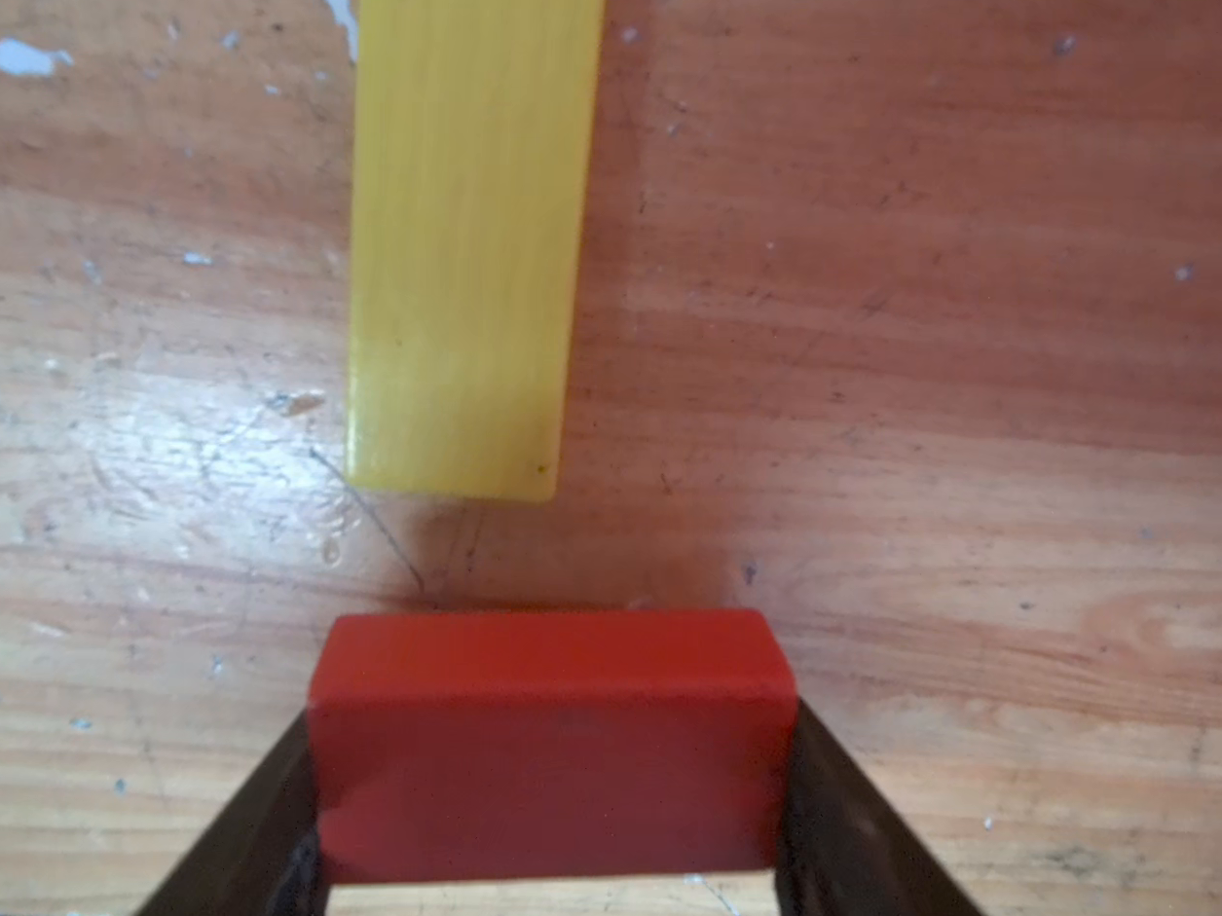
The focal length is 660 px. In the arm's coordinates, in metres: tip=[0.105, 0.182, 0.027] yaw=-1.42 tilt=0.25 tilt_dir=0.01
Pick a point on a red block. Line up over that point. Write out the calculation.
Red block: pixel (549, 692)
Spot straight below the gripper: (559, 735)
Error right in the image: about -0.002 m
Error up in the image: about 0.016 m
Image right, in the arm's axes = (cos(yaw), sin(yaw)) = (cos(-1.42), sin(-1.42)) = (0.150, -0.989)
Image up, in the arm's axes = (-sin(yaw), cos(yaw)) = (0.989, 0.150)
Move = error right * image right + error up * image up = -0.002 * (0.150, -0.989) + 0.016 * (0.989, 0.150) = (0.016, 0.004) m
New position = tip + move = (0.105, 0.182) + (0.016, 0.004) = (0.121, 0.186) m
Length of the move = sqrt(0.016^2 + 0.004^2) = 0.016 m
Lined up before the move (within 0.02 m)? 0.016 < 0.02, so yes
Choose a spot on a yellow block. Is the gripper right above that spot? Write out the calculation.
Yellow block: pixel (477, 145)
Spot straight below the gripper: (559, 735)
Error right in the image: about -0.010 m
Error up in the image: about 0.076 m
Image right, in the arm's axes = (cos(yaw), sin(yaw)) = (cos(-1.42), sin(-1.42)) = (0.150, -0.989)
Image up, in the arm's axes = (-sin(yaw), cos(yaw)) = (0.989, 0.150)
Move = error right * image right + error up * image up = -0.010 * (0.150, -0.989) + 0.076 * (0.989, 0.150) = (0.074, 0.021) m
New position = tip + move = (0.105, 0.182) + (0.074, 0.021) = (0.179, 0.203) m
Length of the move = sqrt(0.074^2 + 0.021^2) = 0.077 m
Lined up (within 0.02 m)? 0.077 >= 0.02, so no
